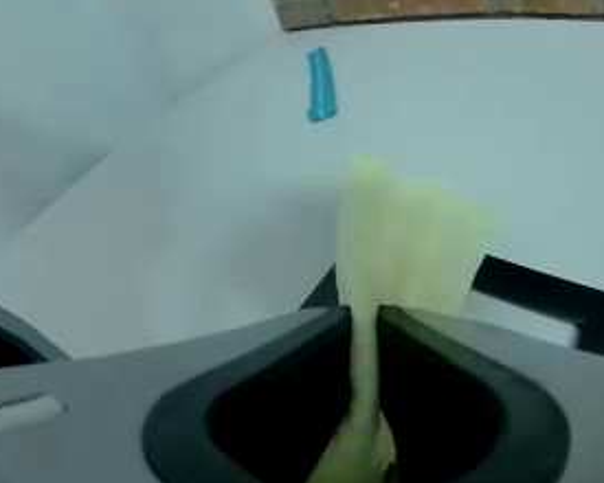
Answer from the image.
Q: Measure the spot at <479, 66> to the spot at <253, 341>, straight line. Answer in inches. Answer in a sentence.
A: The distance from the spot at <479, 66> to the spot at <253, 341> is 10.4 inches.
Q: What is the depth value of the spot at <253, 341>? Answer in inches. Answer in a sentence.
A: The depth of the spot at <253, 341> is 3.7 inches.
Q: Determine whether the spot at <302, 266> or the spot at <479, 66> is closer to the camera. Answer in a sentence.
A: Between the spot at <302, 266> and the spot at <479, 66>, the one closer to the camera is the spot at <302, 266>.
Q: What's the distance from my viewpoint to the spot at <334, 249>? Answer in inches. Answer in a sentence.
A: The camera is separated from the spot at <334, 249> by 6.6 inches.
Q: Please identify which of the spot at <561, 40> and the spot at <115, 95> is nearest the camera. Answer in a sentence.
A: Comparing how far the spot at <561, 40> and the spot at <115, 95> are from the camera, the nearer is the spot at <561, 40>.
